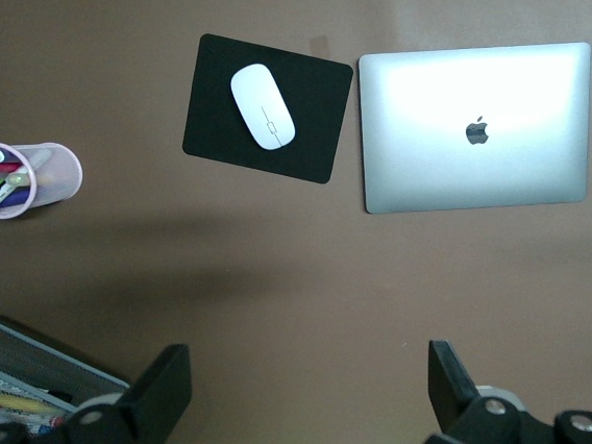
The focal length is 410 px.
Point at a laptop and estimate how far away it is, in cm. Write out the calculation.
Position in the image: (477, 126)
Endpoints: (361, 134), (587, 121)
Size in the image = sqrt((587 - 361)^2 + (134 - 121)^2) = 226 px
Physical size: about 30.4 cm
Distance from the camera = focal length * physical size / size in the image = 410 * 30.4 / 226 = 55.2 cm
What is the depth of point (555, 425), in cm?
9.9
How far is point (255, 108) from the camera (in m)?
0.521
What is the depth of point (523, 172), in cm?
54.8
